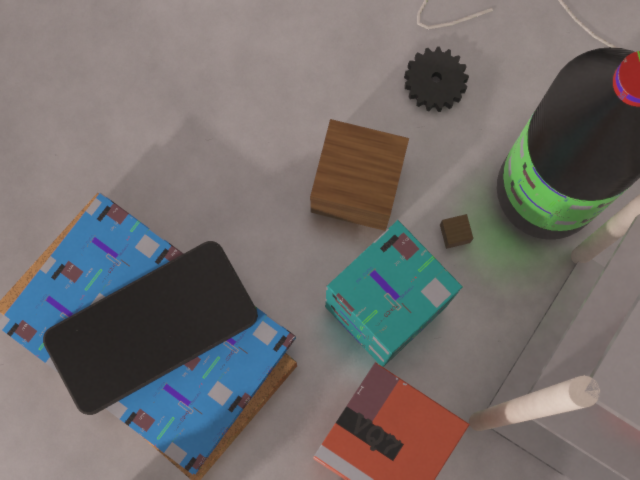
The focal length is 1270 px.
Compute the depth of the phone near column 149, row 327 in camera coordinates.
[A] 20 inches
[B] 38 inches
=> B
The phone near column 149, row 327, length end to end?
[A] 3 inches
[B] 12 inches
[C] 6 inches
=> C
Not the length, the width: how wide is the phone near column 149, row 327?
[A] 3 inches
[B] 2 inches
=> A
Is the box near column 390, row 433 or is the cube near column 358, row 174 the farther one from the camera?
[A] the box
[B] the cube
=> B
